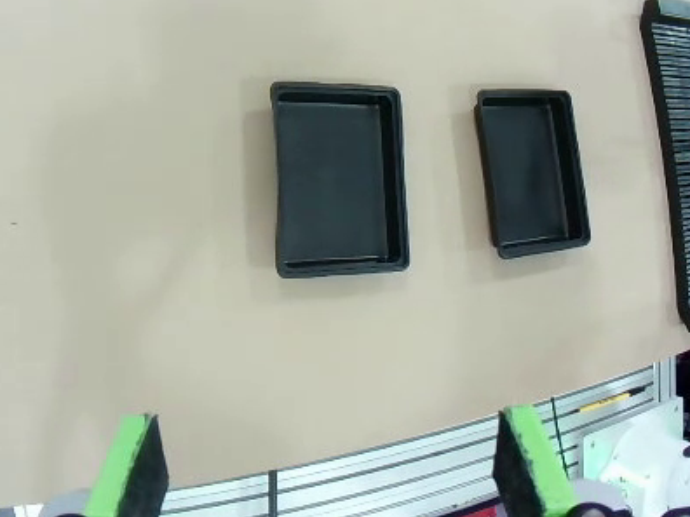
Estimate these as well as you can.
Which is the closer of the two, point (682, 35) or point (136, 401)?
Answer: point (136, 401)
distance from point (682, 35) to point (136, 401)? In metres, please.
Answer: 0.878
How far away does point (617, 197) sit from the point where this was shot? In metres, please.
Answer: 0.777
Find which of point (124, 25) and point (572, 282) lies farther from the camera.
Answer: point (572, 282)
